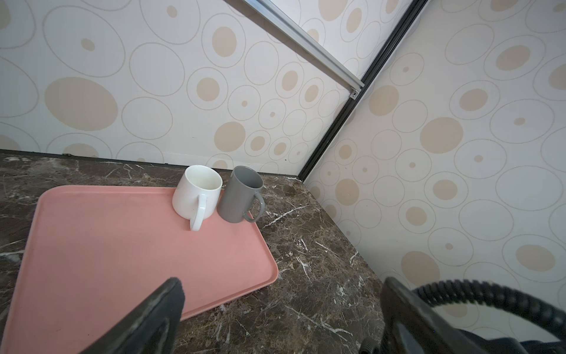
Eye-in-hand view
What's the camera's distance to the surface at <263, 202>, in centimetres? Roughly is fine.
Approximately 46 centimetres.
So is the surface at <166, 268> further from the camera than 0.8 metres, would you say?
No.
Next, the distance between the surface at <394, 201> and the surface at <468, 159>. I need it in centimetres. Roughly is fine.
Looks like 23 centimetres.
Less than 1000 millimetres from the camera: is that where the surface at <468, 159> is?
Yes.
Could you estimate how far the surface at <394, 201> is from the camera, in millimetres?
It's 697 millimetres away.
